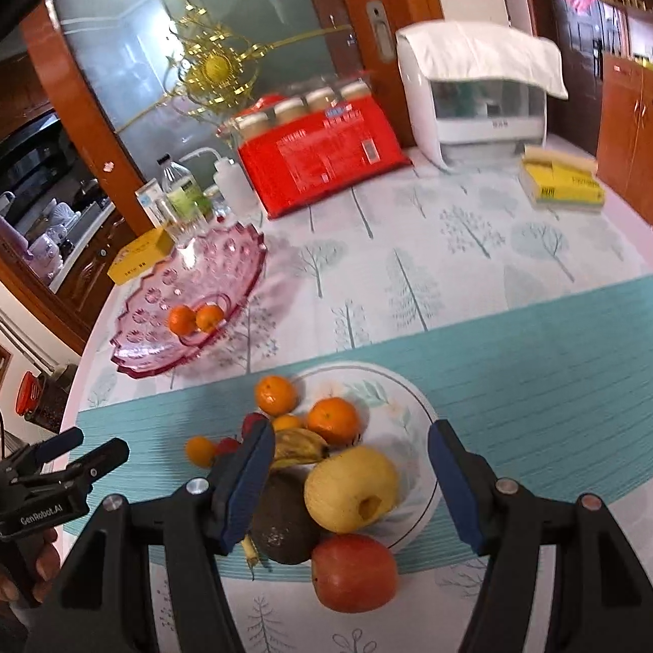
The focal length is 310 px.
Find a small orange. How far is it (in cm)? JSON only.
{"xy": [334, 419], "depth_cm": 25.6}
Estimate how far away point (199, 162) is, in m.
0.553
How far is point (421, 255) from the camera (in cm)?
39.0
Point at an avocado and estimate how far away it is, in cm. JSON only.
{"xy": [284, 531], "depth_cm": 19.9}
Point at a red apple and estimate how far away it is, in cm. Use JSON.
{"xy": [354, 571], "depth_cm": 16.6}
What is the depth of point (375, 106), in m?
0.445
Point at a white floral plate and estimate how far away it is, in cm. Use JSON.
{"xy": [396, 414], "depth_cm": 28.1}
